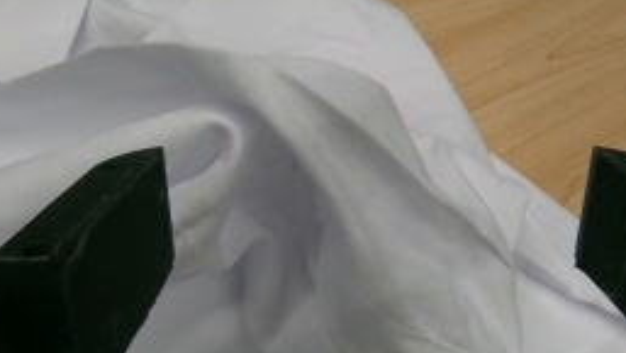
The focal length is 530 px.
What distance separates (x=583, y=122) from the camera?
26.2cm

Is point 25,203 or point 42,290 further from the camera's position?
point 25,203

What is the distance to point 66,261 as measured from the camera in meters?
0.065

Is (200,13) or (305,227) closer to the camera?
(305,227)

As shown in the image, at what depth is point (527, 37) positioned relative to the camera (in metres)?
0.288

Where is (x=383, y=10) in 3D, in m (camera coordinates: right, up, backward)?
(0.033, 0.077, -0.241)

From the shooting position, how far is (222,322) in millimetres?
183

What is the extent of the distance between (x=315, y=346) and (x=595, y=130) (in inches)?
7.29

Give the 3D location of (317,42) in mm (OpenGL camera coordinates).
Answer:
(2, 58, -228)

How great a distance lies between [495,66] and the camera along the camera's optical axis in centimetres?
27.5

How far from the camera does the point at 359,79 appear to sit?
0.139 m

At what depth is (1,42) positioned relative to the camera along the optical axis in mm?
221

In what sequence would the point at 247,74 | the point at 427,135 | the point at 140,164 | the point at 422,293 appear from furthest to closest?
1. the point at 427,135
2. the point at 422,293
3. the point at 247,74
4. the point at 140,164

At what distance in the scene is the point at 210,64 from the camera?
0.130 meters

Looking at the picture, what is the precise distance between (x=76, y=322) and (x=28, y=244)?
1.1cm

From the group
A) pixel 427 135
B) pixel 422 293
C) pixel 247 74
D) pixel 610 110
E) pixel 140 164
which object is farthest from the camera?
pixel 610 110

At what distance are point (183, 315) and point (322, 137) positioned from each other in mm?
89

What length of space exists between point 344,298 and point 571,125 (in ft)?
0.565

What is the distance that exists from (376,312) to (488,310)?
0.124 feet

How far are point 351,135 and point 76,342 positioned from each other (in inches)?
3.22

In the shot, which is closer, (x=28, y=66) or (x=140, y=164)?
(x=140, y=164)

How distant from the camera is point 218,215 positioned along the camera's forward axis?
0.137m

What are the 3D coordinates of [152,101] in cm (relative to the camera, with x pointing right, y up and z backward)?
(-4.6, 2.2, -15.0)
